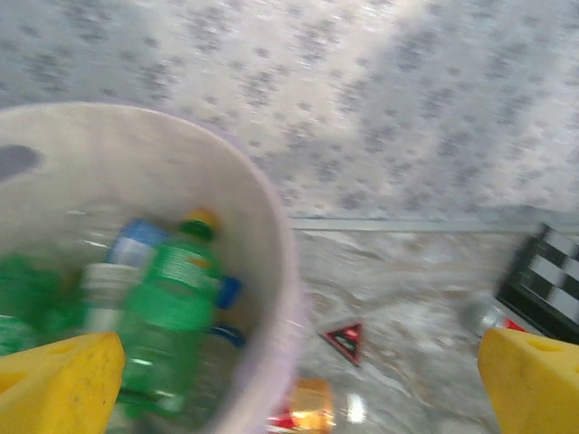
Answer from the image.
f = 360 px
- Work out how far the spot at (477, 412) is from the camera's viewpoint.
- 44.9 cm.
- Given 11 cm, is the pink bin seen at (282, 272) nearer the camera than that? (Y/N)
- N.
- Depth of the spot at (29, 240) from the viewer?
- 30.9 cm.
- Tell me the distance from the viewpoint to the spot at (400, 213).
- 64.3 cm.
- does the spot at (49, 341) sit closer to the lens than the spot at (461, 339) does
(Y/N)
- Y.
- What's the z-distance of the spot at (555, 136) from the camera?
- 52.6 cm.
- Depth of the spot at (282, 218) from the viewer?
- 21.8 cm.
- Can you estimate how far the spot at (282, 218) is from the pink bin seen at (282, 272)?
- 3.7 cm.
